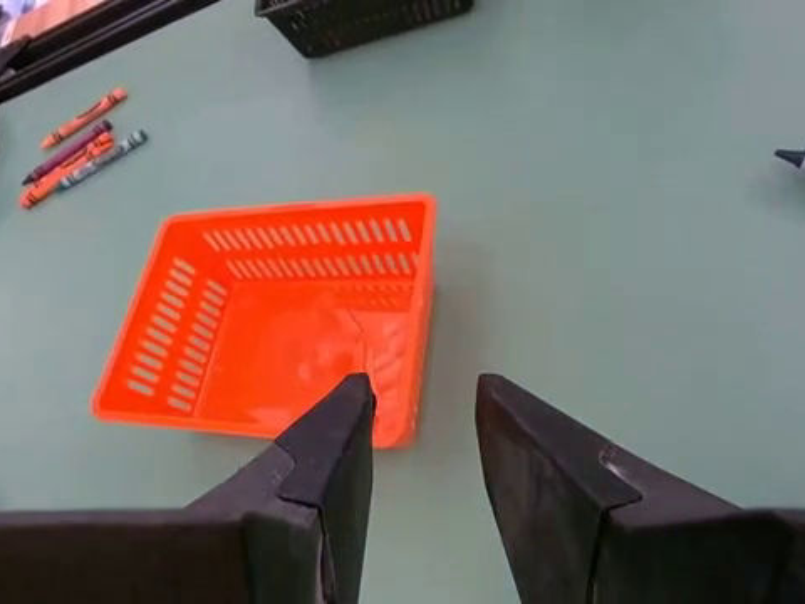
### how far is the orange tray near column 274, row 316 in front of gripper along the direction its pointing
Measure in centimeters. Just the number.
19.1

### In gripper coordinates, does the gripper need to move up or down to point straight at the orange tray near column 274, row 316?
down

